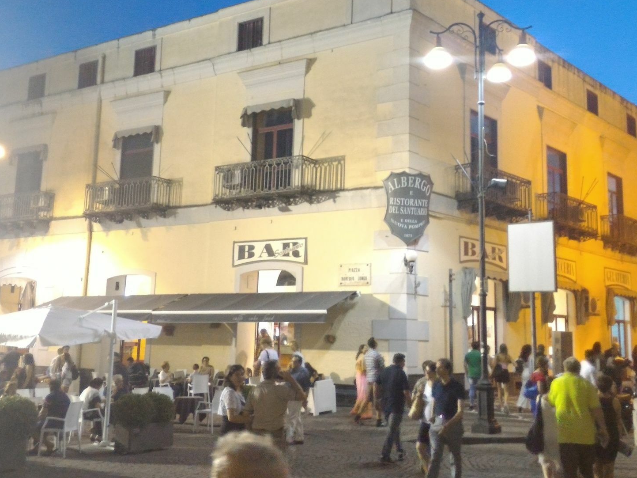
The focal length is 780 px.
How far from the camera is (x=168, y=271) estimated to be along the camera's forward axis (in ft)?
71.7

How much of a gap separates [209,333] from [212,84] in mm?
6952

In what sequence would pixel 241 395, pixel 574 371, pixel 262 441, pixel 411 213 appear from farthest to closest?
pixel 411 213 → pixel 241 395 → pixel 574 371 → pixel 262 441

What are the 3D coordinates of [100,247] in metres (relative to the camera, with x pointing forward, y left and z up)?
(23.39, 6.58, -0.26)

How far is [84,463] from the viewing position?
37.3ft

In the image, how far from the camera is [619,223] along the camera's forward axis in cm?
2665

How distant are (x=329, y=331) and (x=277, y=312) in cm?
148

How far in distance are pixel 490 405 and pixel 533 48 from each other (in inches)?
516

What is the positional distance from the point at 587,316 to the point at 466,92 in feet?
28.4

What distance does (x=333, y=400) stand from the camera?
701 inches

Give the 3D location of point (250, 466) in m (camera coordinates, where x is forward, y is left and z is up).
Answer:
(2.90, 0.25, -0.84)

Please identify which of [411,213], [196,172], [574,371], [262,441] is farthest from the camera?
[196,172]

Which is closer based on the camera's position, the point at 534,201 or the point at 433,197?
the point at 433,197

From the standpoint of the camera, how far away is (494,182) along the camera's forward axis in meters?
16.0

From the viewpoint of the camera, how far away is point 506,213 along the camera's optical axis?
67.9ft

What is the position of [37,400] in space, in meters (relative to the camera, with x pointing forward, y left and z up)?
(13.91, 5.01, -2.87)

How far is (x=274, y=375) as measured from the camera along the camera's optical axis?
28.7 ft

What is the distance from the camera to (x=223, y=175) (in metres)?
20.5

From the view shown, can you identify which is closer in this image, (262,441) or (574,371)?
(262,441)

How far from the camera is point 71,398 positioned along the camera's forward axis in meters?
13.7

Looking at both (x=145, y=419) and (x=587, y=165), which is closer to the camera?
(x=145, y=419)

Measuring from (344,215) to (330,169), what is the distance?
1261 mm

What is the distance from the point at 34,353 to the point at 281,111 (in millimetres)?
10878
